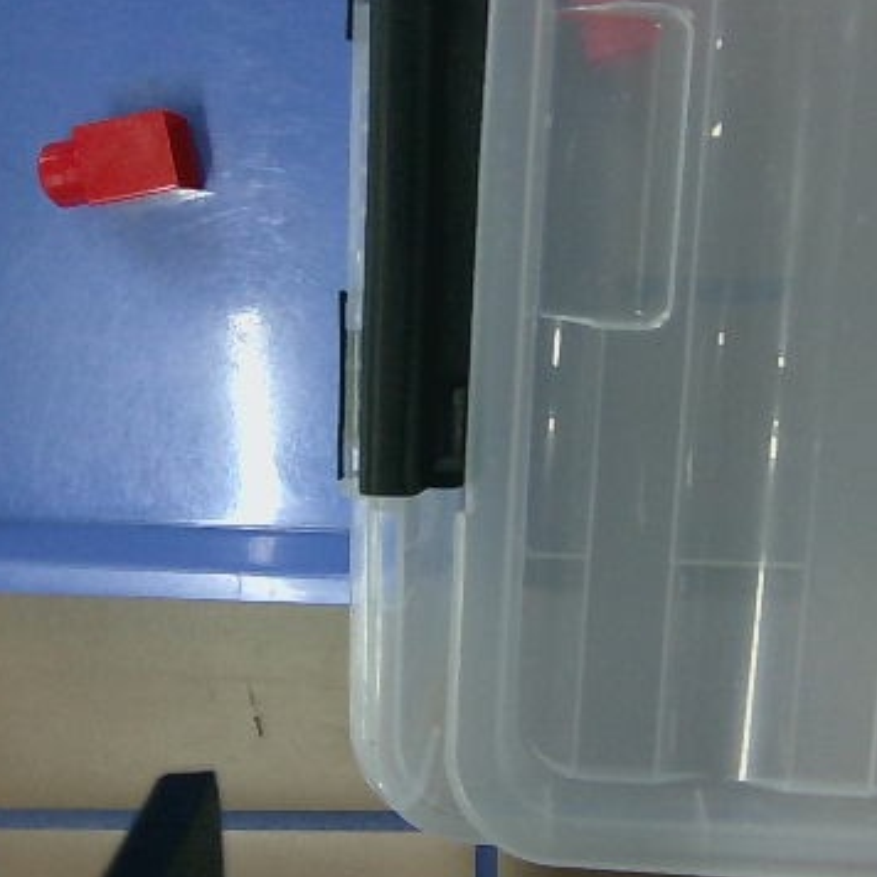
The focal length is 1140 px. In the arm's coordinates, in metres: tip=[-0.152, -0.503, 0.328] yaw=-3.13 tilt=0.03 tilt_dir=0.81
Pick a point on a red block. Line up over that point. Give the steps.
Red block: pixel (129, 156)
Spot straight below the gripper: (535, 406)
Error right in the image ~ -0.158 m
Error up in the image ~ 0.106 m
Image right, in the arm's axes = (cos(yaw), sin(yaw)) = (cos(-3.13), sin(-3.13)) = (-1.000, -0.012)
Image up, in the arm's axes = (-sin(yaw), cos(yaw)) = (0.012, -1.000)
Move = error right * image right + error up * image up = -0.158 * (-1.000, -0.012) + 0.106 * (0.012, -1.000) = (0.159, -0.104) m
Target = tip + move = (-0.152, -0.503) + (0.159, -0.104) = (0.007, -0.607) m
Length of the move = sqrt(0.159**2 + (-0.104)**2) = 0.190 m
Lined up already (within 0.02 m)? 0.190 >= 0.02, so no
